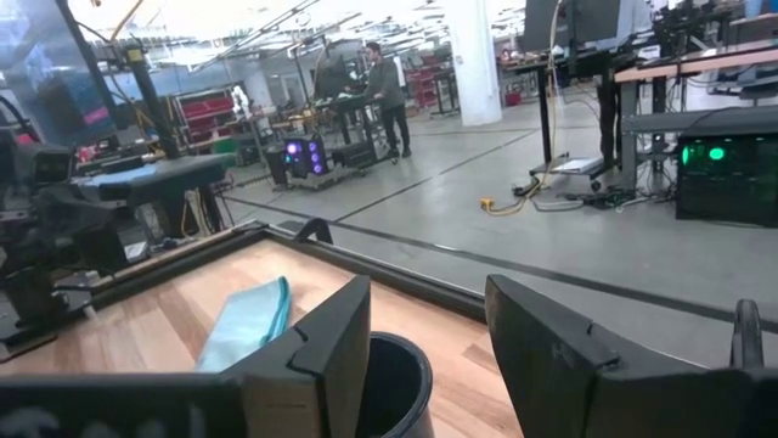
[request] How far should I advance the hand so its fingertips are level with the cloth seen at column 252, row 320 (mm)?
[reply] 306 mm
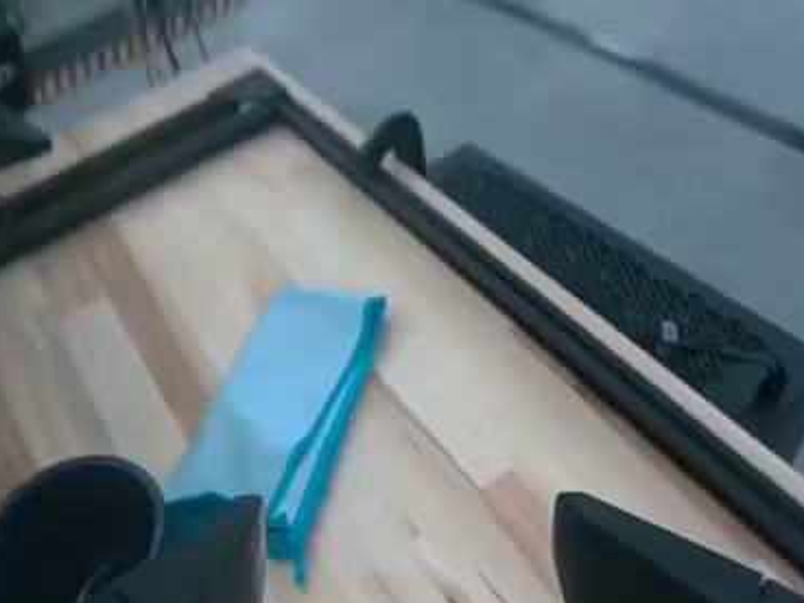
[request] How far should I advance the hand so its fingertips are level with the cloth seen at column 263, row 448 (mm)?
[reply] 306 mm
